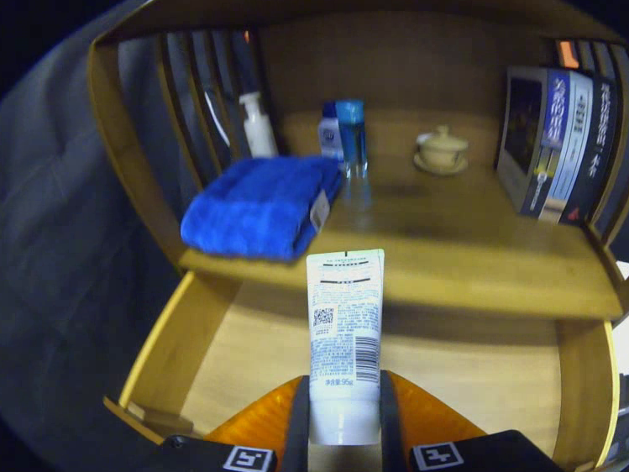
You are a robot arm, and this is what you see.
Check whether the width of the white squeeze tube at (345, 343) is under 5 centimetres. yes
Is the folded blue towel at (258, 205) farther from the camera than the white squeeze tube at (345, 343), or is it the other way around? It would be the folded blue towel.
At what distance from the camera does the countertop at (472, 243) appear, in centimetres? Looks like 28.4 centimetres.
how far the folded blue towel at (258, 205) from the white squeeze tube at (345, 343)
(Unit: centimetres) The distance is about 21.7 centimetres.
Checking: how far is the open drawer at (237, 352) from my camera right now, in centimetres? I'd estimate 32.0 centimetres.
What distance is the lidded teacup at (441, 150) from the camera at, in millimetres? Close to 360 millimetres.
